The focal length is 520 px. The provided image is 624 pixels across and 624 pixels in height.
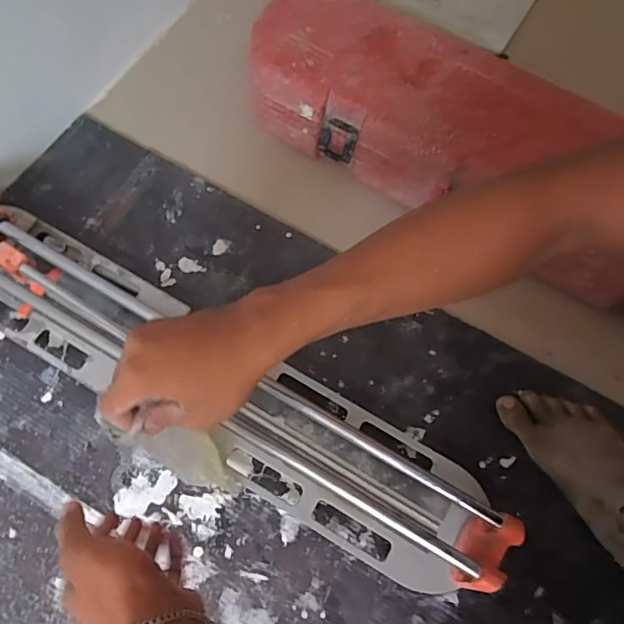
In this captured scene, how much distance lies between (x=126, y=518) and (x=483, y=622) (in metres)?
0.41

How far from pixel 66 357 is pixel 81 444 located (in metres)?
0.11

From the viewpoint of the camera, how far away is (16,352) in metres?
0.63

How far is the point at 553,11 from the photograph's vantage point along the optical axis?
1509 mm

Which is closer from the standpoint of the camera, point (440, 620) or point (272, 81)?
point (440, 620)

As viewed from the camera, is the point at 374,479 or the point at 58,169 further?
the point at 58,169

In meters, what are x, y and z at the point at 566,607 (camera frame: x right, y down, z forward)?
(0.281, 0.327, 0.566)

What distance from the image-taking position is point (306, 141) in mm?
760

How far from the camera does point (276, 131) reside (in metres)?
0.77

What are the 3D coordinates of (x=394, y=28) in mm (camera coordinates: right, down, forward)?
(108, -377, 737)

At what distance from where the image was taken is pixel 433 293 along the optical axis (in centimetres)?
38.9

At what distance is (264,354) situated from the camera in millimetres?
366

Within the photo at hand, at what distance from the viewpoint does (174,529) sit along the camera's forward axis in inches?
22.26

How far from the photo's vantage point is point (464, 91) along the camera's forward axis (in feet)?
2.31

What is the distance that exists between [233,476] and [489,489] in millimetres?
305

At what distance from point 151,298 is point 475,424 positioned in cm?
43.5

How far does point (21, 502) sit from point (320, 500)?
34.1cm

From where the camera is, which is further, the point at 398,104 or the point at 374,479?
the point at 398,104

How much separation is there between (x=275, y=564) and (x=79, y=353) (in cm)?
34.5

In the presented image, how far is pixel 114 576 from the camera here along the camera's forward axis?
308 millimetres

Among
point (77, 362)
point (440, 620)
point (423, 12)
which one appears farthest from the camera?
point (423, 12)

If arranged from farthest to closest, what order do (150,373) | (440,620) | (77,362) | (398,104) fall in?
(398,104)
(77,362)
(440,620)
(150,373)

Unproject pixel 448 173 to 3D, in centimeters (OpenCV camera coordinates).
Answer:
(17.1, -17.3, 68.4)
